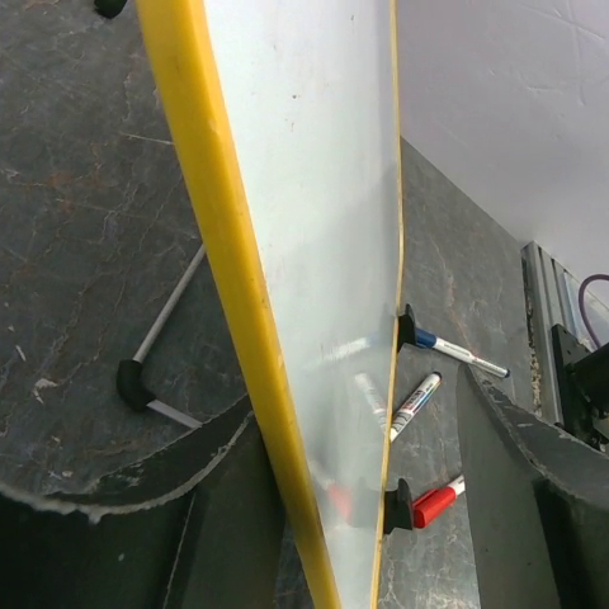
- If the left and right halves of the photo were swapped, would the marker at [430, 381] end up in the left half?
- Yes
- If the photo were cut along a vertical line running between the yellow strip at [221, 196] and the marker at [430, 381], which piece would hold the yellow strip at [221, 196], the right or left one?
- Left
- Assuming identical actual sizes, which would cover fewer pixels: the yellow strip at [221, 196] or the marker at [430, 381]?
- The marker
